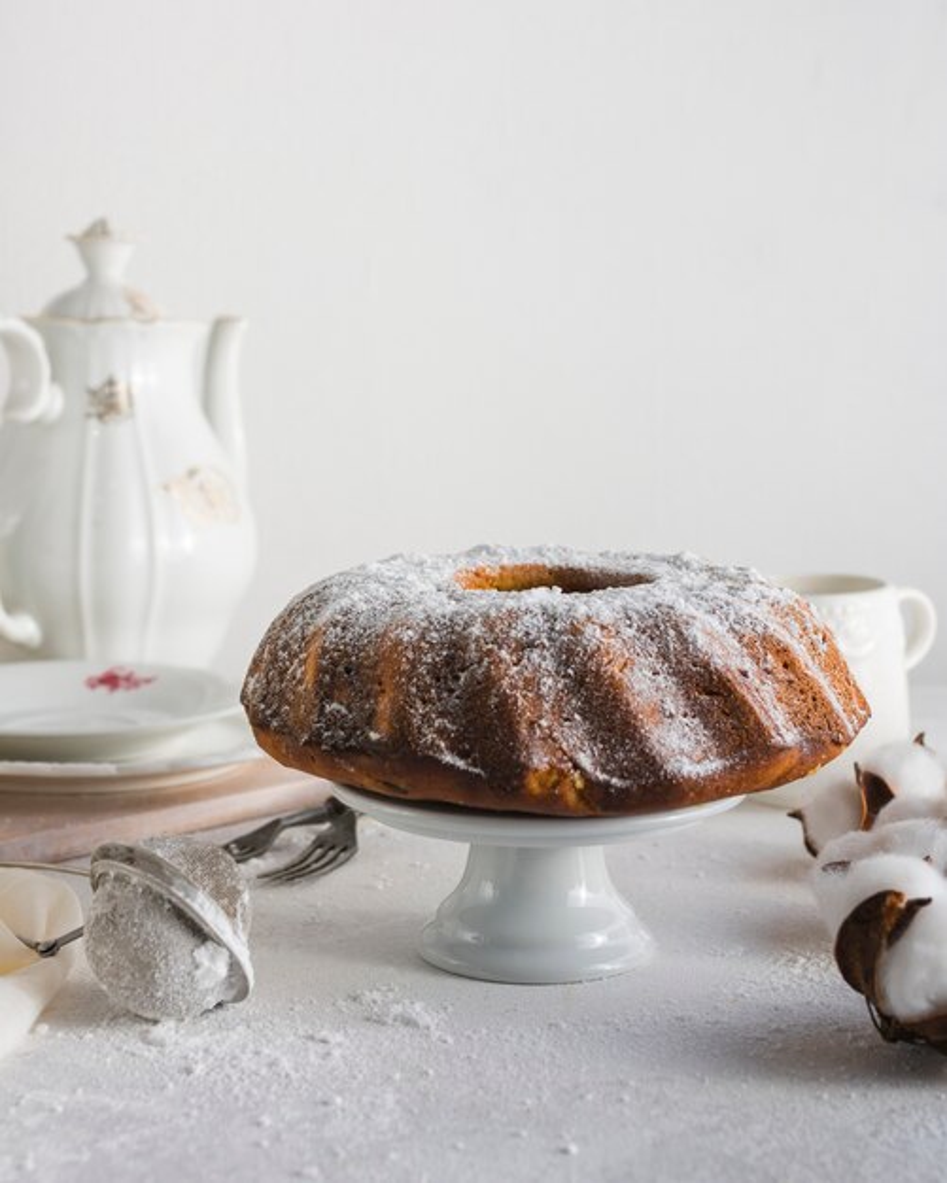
At what distance from the camera does the teapot lid appear (centimeters)?
138.2 centimeters.
How wide does the hand have to open to take the white ceramic cup (centimeters)?
9.4 centimeters.
The white ceramic cake stand or the white ceramic cup: which one is nearer the camera?
The white ceramic cake stand.
